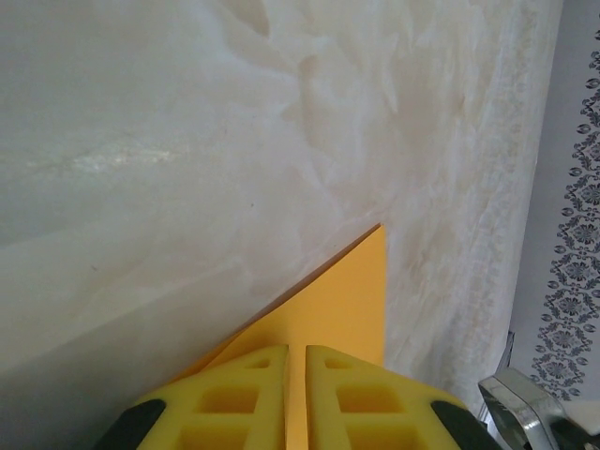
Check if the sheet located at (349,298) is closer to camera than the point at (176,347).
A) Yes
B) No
B
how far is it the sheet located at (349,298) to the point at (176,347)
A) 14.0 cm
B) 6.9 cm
B
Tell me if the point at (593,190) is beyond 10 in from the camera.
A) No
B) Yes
B
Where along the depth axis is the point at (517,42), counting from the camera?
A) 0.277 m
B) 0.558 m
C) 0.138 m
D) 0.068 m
A
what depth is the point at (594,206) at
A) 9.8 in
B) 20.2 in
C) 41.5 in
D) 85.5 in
B
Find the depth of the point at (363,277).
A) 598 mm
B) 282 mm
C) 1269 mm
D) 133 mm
D
